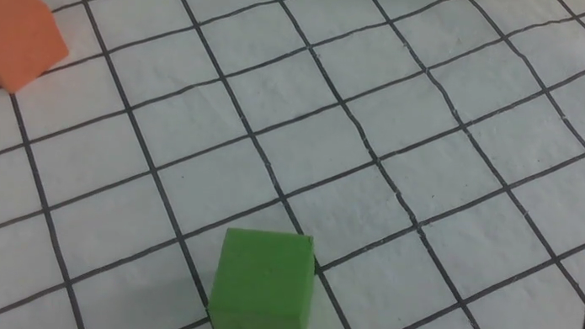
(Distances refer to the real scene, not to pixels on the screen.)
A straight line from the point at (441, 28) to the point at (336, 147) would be 0.101 metres long.
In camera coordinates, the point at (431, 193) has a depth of 0.359 metres.
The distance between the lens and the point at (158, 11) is 0.426 metres.
